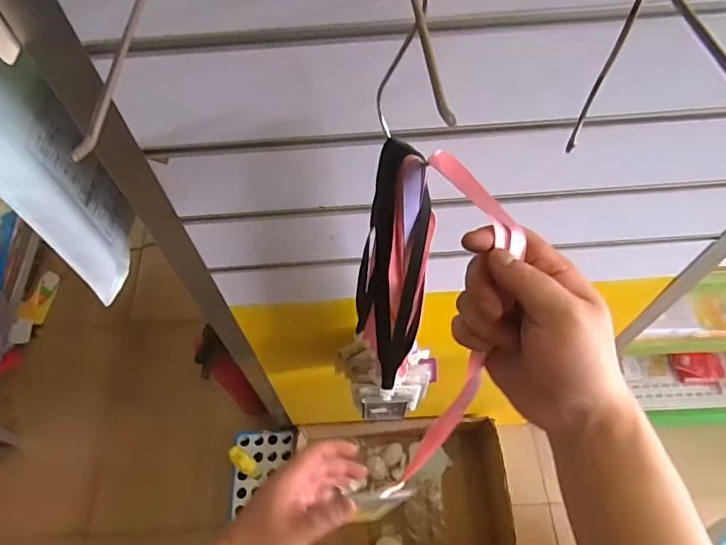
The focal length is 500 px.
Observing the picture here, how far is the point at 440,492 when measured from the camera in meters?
1.313

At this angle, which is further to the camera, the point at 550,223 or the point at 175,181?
the point at 550,223

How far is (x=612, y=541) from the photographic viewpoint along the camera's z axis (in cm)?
29.1

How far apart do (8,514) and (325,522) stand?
1448 millimetres

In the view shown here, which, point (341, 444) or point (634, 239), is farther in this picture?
point (634, 239)

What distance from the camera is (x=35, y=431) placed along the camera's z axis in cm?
148.9

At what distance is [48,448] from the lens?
1.464m

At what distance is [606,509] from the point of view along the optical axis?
11.37 inches

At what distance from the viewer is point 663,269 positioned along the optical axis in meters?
0.703

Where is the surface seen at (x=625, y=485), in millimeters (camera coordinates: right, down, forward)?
(147, 120, 283)

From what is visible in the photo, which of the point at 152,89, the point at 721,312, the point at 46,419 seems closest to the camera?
the point at 152,89

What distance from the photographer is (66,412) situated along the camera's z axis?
1510 mm

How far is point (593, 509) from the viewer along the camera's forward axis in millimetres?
294

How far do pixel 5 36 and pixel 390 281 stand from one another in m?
0.347

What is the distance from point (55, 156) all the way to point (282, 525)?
40.4cm

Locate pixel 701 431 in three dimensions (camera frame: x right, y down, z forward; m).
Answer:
(1.003, 0.469, 1.501)

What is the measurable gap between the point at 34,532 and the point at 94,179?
1397mm

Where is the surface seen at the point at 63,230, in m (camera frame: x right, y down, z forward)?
(-0.310, -0.044, 0.510)

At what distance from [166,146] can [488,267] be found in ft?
1.017

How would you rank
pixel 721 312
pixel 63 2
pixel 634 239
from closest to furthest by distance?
pixel 63 2 → pixel 634 239 → pixel 721 312

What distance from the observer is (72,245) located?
0.527 metres

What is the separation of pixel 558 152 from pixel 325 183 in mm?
357

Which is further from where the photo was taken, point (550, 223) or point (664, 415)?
point (664, 415)
